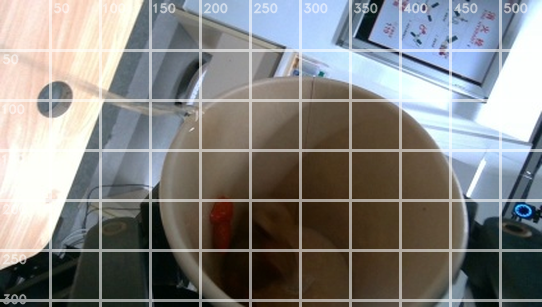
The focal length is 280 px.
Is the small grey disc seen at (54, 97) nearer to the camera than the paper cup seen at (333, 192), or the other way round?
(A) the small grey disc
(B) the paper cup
(B)
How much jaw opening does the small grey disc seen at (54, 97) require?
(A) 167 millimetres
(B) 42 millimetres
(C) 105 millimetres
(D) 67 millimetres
(B)
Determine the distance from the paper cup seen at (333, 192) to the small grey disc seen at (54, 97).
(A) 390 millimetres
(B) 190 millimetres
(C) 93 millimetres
(A)
